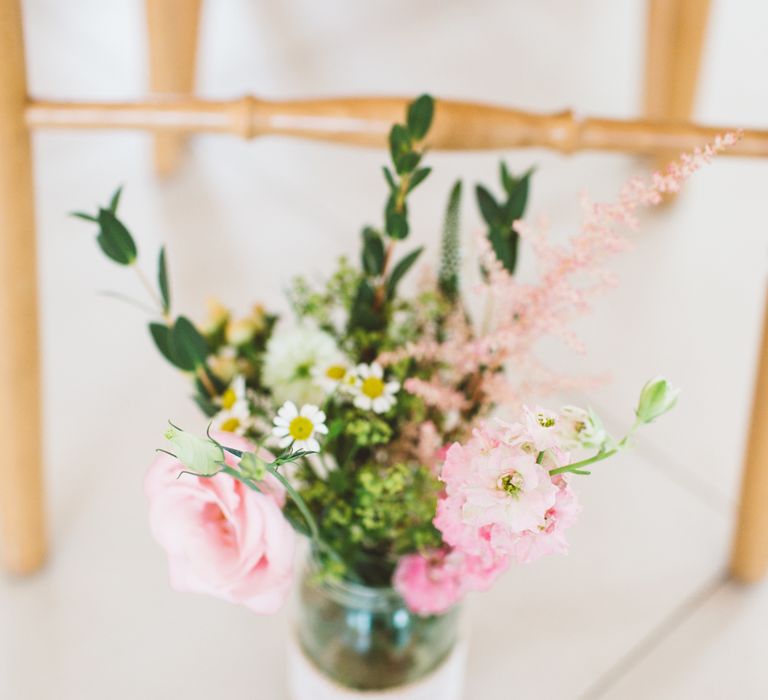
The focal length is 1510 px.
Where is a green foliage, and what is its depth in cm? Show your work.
Position in the image: (395, 225)
Edges: (369, 351), (423, 95)
Size in pixels = sqrt((423 - 369)^2 + (351 - 95)^2) = 262 px
True size ≈ 11.1 cm
Depth = focal length * true size / size in pixels = 1510 * 11.1 / 262 = 64.0 cm
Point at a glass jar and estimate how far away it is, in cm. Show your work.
Position in the image: (372, 646)
Edges: (296, 630), (464, 664)
Size in pixels = sqrt((464 - 296)^2 + (664 - 630)^2) = 171 px
True size ≈ 8.2 cm
Depth = focal length * true size / size in pixels = 1510 * 8.2 / 171 = 72.4 cm
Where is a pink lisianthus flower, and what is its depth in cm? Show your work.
Position in the image: (221, 532)
Edges: (153, 462), (285, 598)
Size in pixels = sqrt((285 - 153)^2 + (598 - 462)^2) = 190 px
True size ≈ 7.1 cm
Depth = focal length * true size / size in pixels = 1510 * 7.1 / 190 = 56.4 cm
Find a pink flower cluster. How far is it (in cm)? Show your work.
Position in the image: (540, 298)
Edges: (429, 403), (735, 133)
Size in pixels = sqrt((735 - 429)^2 + (403 - 133)^2) = 408 px
True size ≈ 16.5 cm
Depth = focal length * true size / size in pixels = 1510 * 16.5 / 408 = 61.1 cm
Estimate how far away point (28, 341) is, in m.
0.761
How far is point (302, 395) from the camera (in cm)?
64.0
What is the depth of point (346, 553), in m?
0.665
